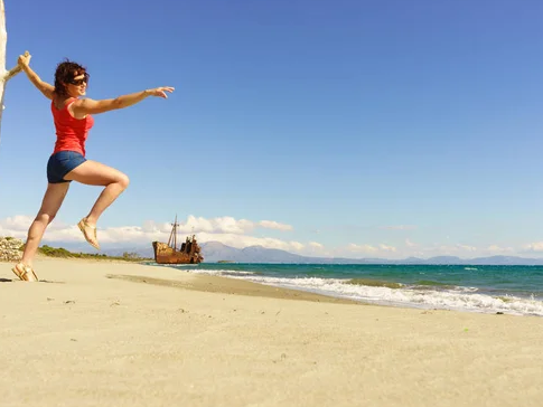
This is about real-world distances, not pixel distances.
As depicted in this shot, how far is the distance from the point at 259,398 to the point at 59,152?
4368 mm

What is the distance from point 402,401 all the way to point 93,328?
200 centimetres

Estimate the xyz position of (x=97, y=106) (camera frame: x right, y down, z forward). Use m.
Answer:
(-1.91, -1.06, 4.85)

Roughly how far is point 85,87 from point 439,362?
482 cm

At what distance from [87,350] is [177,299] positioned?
259 centimetres

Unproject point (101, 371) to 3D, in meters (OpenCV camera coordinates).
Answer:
(-0.73, 0.72, 1.89)

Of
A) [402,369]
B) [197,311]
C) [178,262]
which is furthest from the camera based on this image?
[178,262]

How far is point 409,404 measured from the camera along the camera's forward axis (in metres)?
1.61

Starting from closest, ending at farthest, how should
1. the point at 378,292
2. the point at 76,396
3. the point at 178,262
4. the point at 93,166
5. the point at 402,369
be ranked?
the point at 76,396
the point at 402,369
the point at 93,166
the point at 378,292
the point at 178,262

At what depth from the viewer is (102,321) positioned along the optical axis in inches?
120

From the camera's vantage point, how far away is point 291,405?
1.57 meters

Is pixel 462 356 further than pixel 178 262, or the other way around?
pixel 178 262

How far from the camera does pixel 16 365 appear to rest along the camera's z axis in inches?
76.7

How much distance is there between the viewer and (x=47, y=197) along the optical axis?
212 inches

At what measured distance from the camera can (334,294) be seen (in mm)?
11970

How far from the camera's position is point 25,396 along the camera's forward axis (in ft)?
5.17

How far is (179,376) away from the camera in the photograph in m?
1.86

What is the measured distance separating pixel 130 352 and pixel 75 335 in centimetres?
55

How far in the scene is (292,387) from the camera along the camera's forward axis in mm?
1760

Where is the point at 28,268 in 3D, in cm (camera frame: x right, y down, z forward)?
(-310, 84, 562)

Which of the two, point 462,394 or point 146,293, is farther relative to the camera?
point 146,293

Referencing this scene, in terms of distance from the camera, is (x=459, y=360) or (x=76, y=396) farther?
(x=459, y=360)

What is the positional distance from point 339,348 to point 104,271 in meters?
9.70
